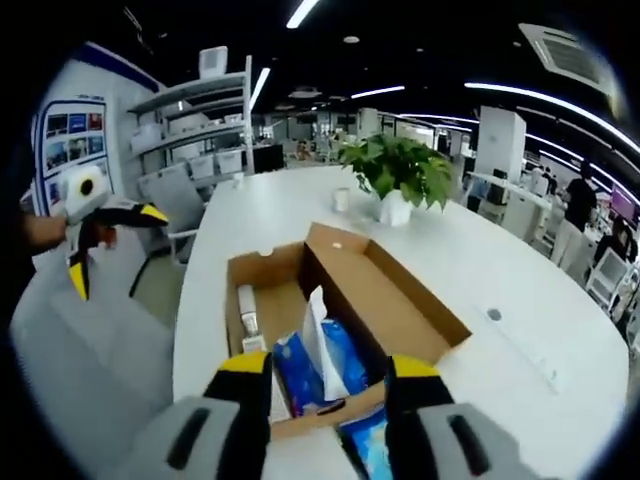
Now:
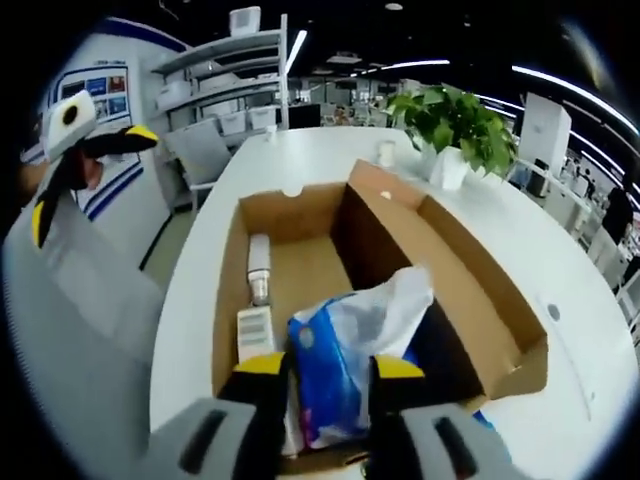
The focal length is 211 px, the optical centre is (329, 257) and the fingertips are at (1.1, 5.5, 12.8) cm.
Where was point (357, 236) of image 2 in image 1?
[317, 279]
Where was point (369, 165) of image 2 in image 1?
[321, 226]
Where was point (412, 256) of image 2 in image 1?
[350, 295]
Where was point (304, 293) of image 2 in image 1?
[281, 325]
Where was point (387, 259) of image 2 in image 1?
[336, 298]
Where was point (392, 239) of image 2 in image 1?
[337, 287]
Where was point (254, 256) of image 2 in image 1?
[243, 302]
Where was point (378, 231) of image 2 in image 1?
[329, 280]
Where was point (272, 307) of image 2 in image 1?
[263, 335]
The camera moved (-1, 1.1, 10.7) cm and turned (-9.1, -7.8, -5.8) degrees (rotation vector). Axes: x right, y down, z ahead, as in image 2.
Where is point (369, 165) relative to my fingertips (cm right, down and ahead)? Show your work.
Match in image 1: (321, 226)
Lens distortion: too large to triangulate
Depth by eye ≈ 28.4 cm
Right of the camera ≈ 5.8 cm
Down from the camera ≈ -13.4 cm
Offset = (right, down, depth) − fingertips = (5.8, -13.4, 28.4) − (1.1, 5.5, 12.8) = (4.7, -18.9, 15.6) cm
Between the fingers? no
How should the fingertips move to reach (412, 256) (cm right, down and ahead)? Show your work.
Match in image 1: (350, 295)
Lens distortion: too large to triangulate
Depth by eye ≈ 17.2 cm
Right of the camera ≈ 7.1 cm
Down from the camera ≈ 0.0 cm
Offset = (right, down, depth) − fingertips = (7.1, 0.0, 17.2) − (1.1, 5.5, 12.8) = (6.0, -5.5, 4.4) cm
Between the fingers? no
